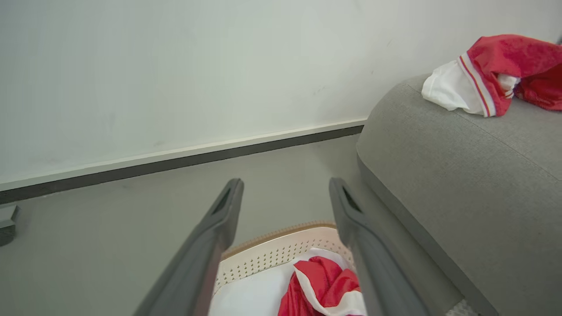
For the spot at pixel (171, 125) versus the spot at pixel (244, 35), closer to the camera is the spot at pixel (244, 35).
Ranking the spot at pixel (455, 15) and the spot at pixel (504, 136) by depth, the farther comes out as the spot at pixel (455, 15).
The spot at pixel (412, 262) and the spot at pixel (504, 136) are 33.5 centimeters apart.
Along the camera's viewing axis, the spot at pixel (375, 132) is 53.6 centimeters out.
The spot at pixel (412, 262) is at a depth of 50.8 centimeters.
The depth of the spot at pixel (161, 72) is 47.2 centimeters.
